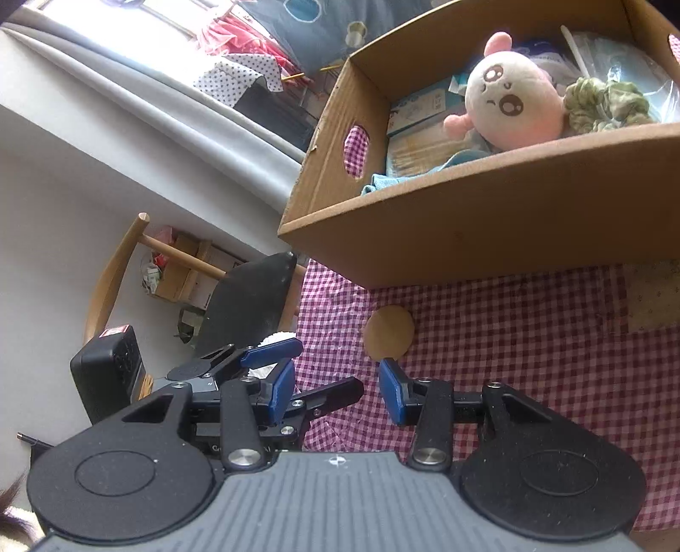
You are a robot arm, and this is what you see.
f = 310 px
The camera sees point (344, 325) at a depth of 31.6 centimetres.
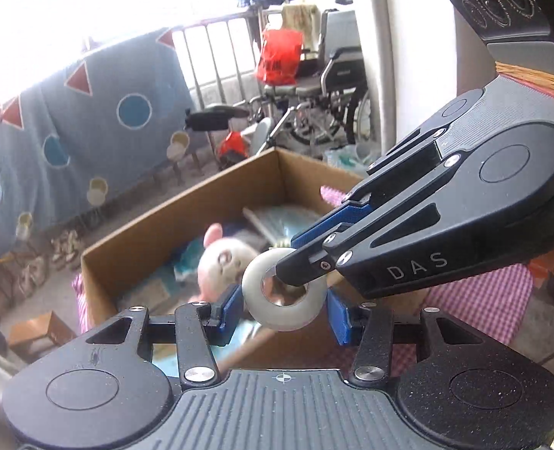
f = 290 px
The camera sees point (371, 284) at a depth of 8.6 centimetres.
